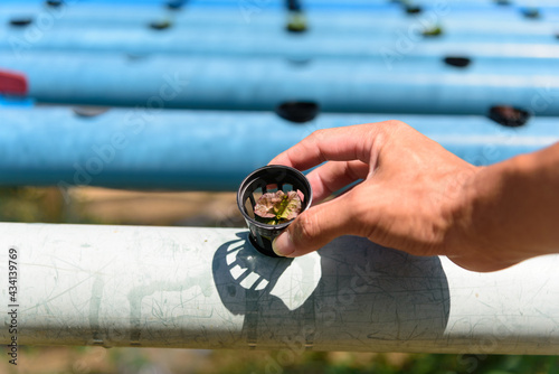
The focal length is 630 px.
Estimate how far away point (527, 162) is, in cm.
30.0
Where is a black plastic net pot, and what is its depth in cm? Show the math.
Pixel: (264, 186)
Edges: (252, 243), (284, 166)
Apparent size = sqrt((284 - 252)^2 + (243 - 166)^2) = 83 px
True size ≈ 5.0 cm
Distance = focal length * true size / apparent size = 630 * 5.0 / 83 = 38.0 cm
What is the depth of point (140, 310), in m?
0.353
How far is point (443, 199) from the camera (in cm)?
33.8
